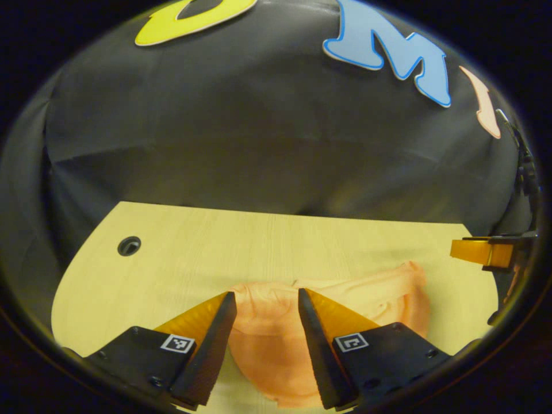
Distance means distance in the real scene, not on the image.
From the point at column 270, row 246 to the point at column 267, row 241 it is 16mm.
The point at column 204, row 203 and the point at column 154, row 251 are 177mm apart.
Checking the point at column 154, row 251 against the point at column 154, row 192, the farther from the camera turns out to be the point at column 154, row 192.
From the look of it, the point at column 204, row 203 is 418mm from the camera.
Seen from the camera, the point at column 267, row 241 lies at a depth of 367mm.
From the look of it, the point at column 270, row 246 is 356mm from the camera.
The vector from the point at column 154, row 192 to the point at column 423, row 200 has a length of 729mm.
The camera is separated from the point at column 423, row 200 by 390mm.
